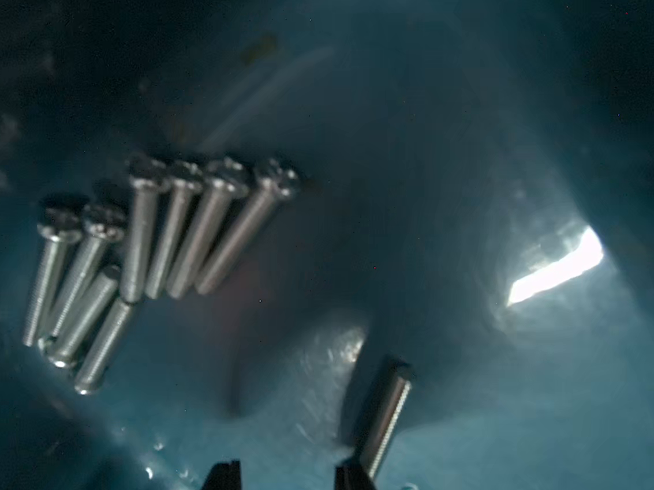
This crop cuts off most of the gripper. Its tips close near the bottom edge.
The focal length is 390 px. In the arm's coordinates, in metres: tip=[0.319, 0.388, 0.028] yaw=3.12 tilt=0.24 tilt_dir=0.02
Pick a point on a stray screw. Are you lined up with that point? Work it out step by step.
Stray screw: pixel (387, 417)
Where the gripper would land: (317, 433)
Gap right in the image: about 0.019 m
Gap up in the image: about 0.009 m
Image right, in the arm's axes = (cos(yaw), sin(yaw)) = (cos(3.12), sin(3.12)) = (-1.000, 0.022)
Image up, in the arm's axes = (-sin(yaw), cos(yaw)) = (-0.022, -1.000)
Move = gap right * image right + gap up * image up = 0.019 * (-1.000, 0.022) + 0.009 * (-0.022, -1.000) = (-0.019, -0.009) m
New position = tip + move = (0.319, 0.388) + (-0.019, -0.009) = (0.300, 0.379) m
Length of the move = sqrt((-0.019)^2 + (-0.009)^2) = 0.021 m
Lined up (within 0.02 m)? 0.021 >= 0.02, so no
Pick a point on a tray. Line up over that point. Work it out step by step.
Tray: pixel (539, 489)
Where the gripper would land: (317, 433)
Gap right in the image: about 0.059 m
Gap up in the image: about -0.006 m
Image right, in the arm's axes = (cos(yaw), sin(yaw)) = (cos(3.12), sin(3.12)) = (-1.000, 0.022)
Image up, in the arm's axes = (-sin(yaw), cos(yaw)) = (-0.022, -1.000)
Move = gap right * image right + gap up * image up = 0.059 * (-1.000, 0.022) + (-0.006) * (-0.022, -1.000) = (-0.059, 0.007) m
New position = tip + move = (0.319, 0.388) + (-0.059, 0.007) = (0.260, 0.395) m
Length of the move = sqrt((-0.059)^2 + 0.007^2) = 0.059 m
Already lined up (within 0.02 m)? 0.059 >= 0.02, so no
